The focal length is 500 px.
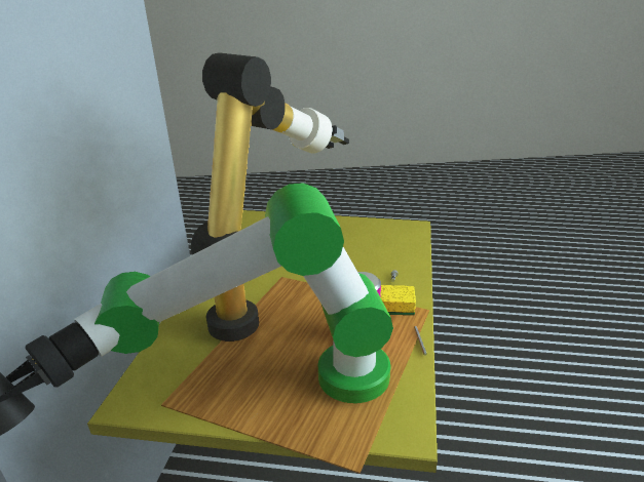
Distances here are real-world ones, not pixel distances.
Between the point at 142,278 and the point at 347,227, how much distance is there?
60.4 centimetres

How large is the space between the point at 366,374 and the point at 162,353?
362 mm

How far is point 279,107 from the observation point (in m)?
0.90

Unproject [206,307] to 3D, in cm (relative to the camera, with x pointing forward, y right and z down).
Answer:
(99.9, -22.5, 13.0)

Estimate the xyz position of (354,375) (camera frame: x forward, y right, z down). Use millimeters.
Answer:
(761, 50, 206)

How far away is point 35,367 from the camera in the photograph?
0.69 m

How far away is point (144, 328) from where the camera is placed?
758mm

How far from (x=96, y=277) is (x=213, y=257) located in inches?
19.45

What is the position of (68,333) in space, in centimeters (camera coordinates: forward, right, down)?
(72.7, -35.7, 13.2)

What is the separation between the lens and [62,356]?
0.71 meters

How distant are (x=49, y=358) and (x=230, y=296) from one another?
282 mm

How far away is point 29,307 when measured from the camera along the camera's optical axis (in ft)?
2.88

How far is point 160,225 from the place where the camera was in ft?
4.34

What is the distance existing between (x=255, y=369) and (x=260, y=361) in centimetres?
2.1

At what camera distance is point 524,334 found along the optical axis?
1.87 metres

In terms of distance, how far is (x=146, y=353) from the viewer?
2.896 feet

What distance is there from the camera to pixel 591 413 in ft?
5.00

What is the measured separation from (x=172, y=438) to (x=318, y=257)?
1.174 ft
